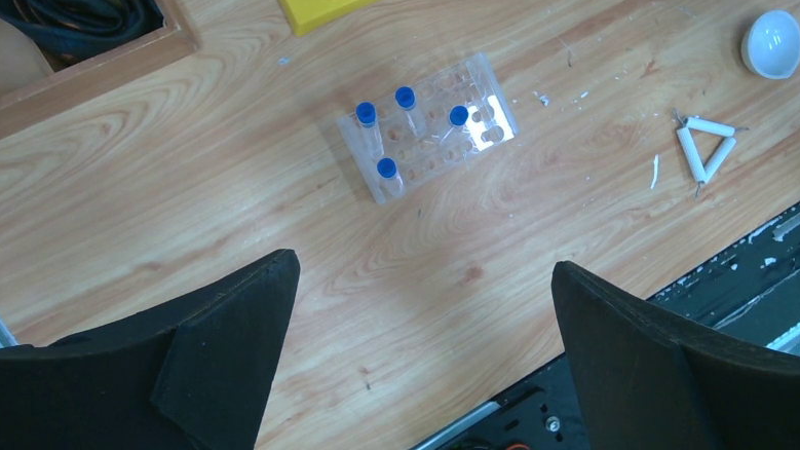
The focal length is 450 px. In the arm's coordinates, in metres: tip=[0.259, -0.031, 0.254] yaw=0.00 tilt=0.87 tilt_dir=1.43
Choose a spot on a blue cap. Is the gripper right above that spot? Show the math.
Blue cap: at (367, 115)
Where the gripper would land: (378, 223)
Offset right in the picture ≈ -0.014 m
Offset up in the picture ≈ 0.078 m
Picture right, in the arm's axes = (cos(yaw), sin(yaw)) = (cos(0.00), sin(0.00)) = (1.000, 0.000)
Picture up, in the arm's axes = (-sin(yaw), cos(yaw)) = (0.000, 1.000)
Move = offset right × picture right + offset up × picture up = -0.014 × (1.000, 0.000) + 0.078 × (0.000, 1.000) = (-0.014, 0.078) m
Target = tip + move = (0.259, -0.031) + (-0.014, 0.078) = (0.245, 0.047) m
Distance to move = √((-0.014)² + 0.078²) = 0.079 m
Lined up (within 0.02 m)? 0.079 ≥ 0.02, so no
